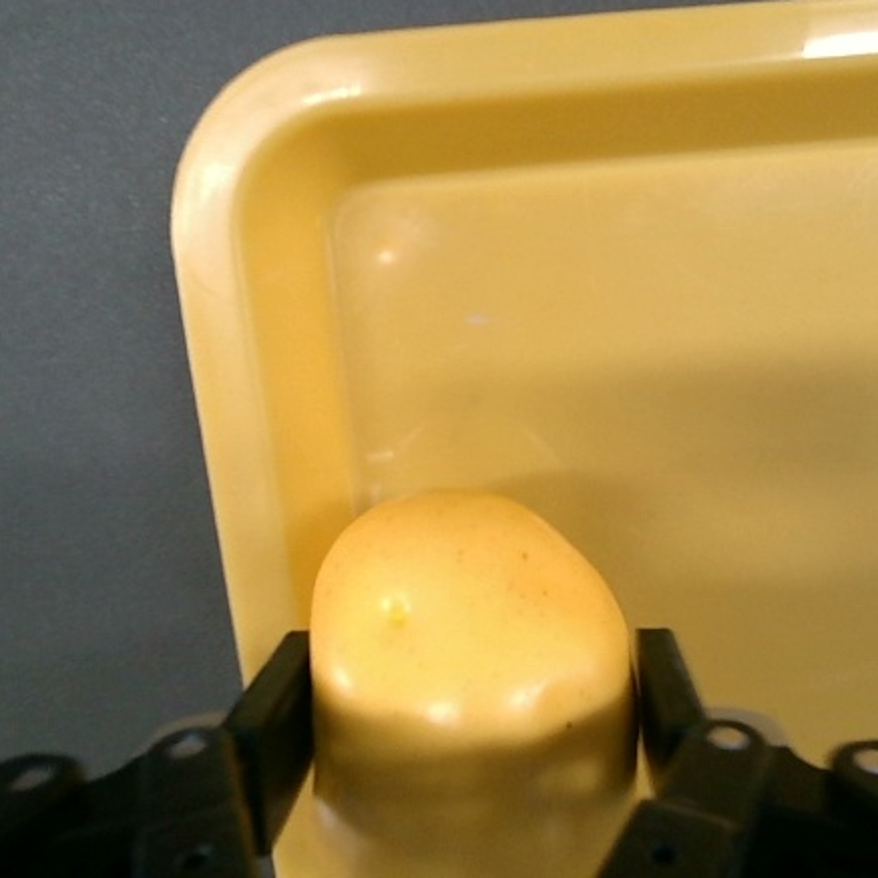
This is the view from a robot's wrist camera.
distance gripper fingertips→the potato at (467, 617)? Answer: 1.4 inches
